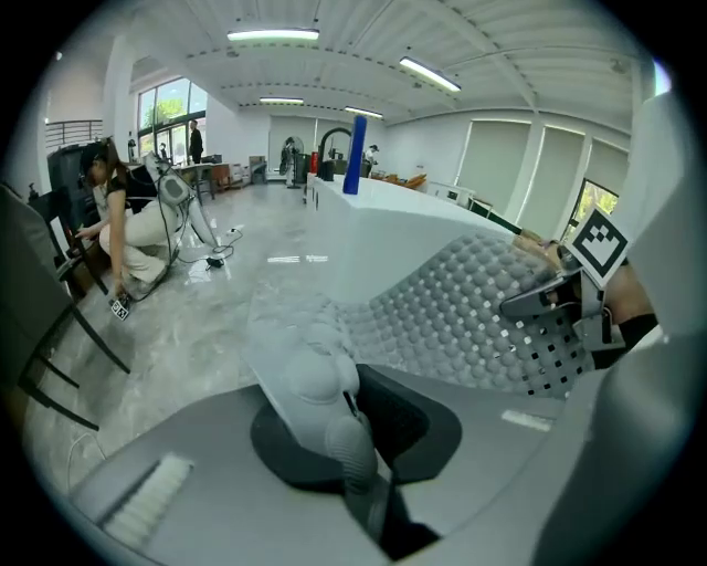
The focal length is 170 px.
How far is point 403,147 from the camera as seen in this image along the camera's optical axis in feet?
13.66

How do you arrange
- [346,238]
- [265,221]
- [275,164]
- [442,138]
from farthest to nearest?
[275,164] → [442,138] → [265,221] → [346,238]

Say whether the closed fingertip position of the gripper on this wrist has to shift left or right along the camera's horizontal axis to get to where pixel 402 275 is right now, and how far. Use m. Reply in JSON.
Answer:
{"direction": "right", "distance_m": 0.106}

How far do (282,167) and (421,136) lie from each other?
404.5cm

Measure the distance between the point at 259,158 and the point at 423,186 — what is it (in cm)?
511.8

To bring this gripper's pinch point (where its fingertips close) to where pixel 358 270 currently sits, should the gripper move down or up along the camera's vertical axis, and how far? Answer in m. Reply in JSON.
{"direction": "up", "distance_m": 0.079}

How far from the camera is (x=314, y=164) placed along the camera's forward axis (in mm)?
1122

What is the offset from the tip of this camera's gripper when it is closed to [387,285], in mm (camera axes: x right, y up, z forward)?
(71, 46, 275)

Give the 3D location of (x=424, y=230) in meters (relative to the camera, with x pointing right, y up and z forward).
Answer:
(0.147, 0.108, 0.320)

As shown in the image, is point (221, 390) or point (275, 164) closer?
point (221, 390)

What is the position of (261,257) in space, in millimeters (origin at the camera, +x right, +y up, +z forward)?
(-668, 186, 1113)

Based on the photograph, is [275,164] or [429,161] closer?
[429,161]

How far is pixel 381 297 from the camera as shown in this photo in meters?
0.39

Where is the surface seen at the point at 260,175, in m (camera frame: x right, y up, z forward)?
(-2.971, 3.431, 4.371)

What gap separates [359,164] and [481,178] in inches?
156.86

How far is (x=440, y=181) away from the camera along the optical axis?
3501 mm

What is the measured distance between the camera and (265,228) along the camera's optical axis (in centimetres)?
154.4

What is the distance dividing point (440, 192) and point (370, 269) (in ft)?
12.84

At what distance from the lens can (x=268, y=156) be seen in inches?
173.79

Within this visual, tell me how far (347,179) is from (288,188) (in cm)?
445.9

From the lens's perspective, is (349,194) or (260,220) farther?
(260,220)

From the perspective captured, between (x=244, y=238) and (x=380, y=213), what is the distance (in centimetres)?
149.2

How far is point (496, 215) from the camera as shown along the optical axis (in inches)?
82.79

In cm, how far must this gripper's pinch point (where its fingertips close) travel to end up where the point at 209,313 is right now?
91.1

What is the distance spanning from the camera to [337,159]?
6.299 feet

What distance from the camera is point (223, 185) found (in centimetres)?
326.6

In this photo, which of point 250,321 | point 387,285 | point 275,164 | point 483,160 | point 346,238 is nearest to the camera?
point 346,238
